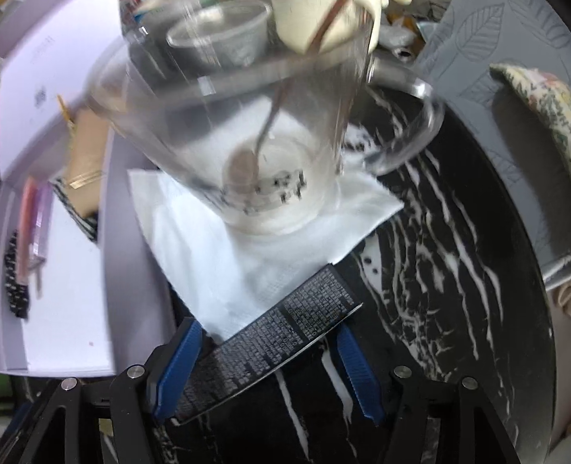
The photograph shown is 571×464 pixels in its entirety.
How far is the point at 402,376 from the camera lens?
6.7 cm

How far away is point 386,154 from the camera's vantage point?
10.7 centimetres

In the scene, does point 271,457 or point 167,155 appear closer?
point 167,155

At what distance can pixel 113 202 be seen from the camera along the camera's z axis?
0.10 metres

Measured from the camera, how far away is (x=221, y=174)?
6.6 centimetres

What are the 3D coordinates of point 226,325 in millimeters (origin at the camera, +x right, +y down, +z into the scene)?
(-32, 50, 125)

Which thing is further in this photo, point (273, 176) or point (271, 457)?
point (271, 457)

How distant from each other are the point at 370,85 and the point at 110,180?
0.660 ft

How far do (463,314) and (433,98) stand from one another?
11.8 cm

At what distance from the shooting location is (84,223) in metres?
0.14

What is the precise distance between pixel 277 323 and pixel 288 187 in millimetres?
61

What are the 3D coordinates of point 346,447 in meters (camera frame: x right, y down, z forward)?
(0.037, 0.118, 0.096)

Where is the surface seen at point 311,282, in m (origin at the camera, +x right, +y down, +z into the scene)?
(0.012, 0.023, 0.114)

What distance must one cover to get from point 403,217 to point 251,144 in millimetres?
113

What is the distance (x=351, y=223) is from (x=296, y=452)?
0.445ft

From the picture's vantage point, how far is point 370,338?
0.384 ft

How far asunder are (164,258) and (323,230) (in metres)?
0.09

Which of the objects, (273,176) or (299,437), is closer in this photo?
(273,176)

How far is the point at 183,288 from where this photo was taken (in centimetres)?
13.0

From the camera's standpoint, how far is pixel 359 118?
0.535 feet

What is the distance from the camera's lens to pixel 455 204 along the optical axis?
136 mm
